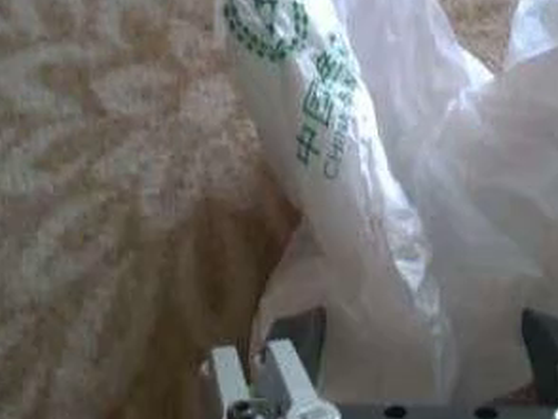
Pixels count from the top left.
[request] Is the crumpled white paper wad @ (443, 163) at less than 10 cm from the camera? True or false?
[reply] false
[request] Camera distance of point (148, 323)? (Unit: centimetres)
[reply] 28.1
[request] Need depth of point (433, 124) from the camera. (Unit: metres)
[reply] 0.233
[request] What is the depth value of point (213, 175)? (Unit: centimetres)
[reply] 31.3
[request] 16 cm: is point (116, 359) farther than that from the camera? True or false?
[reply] true
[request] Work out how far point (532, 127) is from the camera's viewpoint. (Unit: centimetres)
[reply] 20.4
